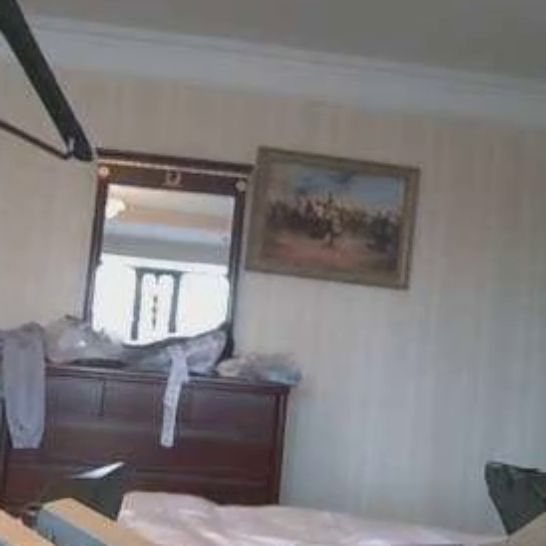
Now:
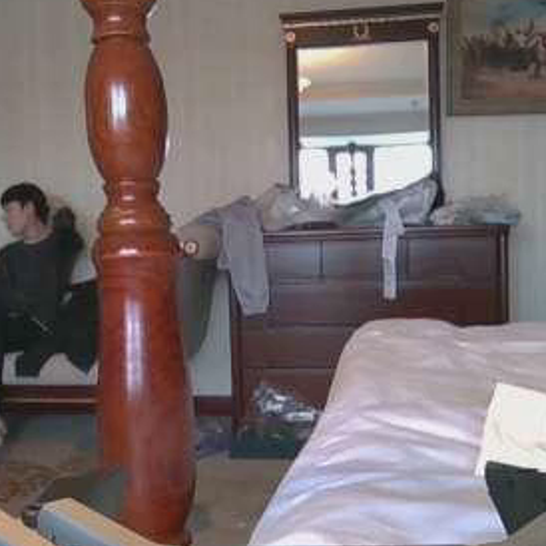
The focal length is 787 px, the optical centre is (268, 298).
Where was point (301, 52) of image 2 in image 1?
[113, 187]
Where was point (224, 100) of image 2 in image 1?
[27, 221]
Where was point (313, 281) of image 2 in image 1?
[92, 420]
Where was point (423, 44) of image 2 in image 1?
[230, 200]
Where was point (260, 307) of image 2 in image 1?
[31, 441]
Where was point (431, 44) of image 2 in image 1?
[237, 201]
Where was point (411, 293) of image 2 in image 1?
[188, 443]
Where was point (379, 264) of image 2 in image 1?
[160, 409]
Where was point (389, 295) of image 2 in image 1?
[166, 443]
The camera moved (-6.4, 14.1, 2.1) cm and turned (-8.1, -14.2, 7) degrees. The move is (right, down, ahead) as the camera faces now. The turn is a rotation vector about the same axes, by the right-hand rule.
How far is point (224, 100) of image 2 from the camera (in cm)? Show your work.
Same point in image 1: (27, 221)
Lens distortion: small
Without the rotation = (27, 221) rotated by (8.1, 14.2, -7) degrees = (212, 130)
Disparity in y = 130 - 100 = 30 px
Pixels from centre = 130 - 298 = -168 px
Depth = (focal length × move down - pixels from centre × move ahead) / disparity = (787 × 14.1 - (-168) × 2.1) / 30 = (11096.7 - (-352.8)) / 30 = 11449.5 / 30 = 381.6 cm
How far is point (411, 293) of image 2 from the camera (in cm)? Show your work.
Same point in image 1: (188, 443)
Lens distortion: small
Without the rotation = (188, 443) rotated by (8.1, 14.2, -7) degrees = (395, 327)
Disparity in y = 327 - 293 = 34 px
Pixels from centre = 327 - 298 = 29 px
Depth = (focal length × move down - pixels from centre × move ahead) / disparity = (787 × 14.1 - 29 × 2.1) / 34 = (11096.7 - 60.9) / 34 = 11035.8 / 34 = 324.6 cm
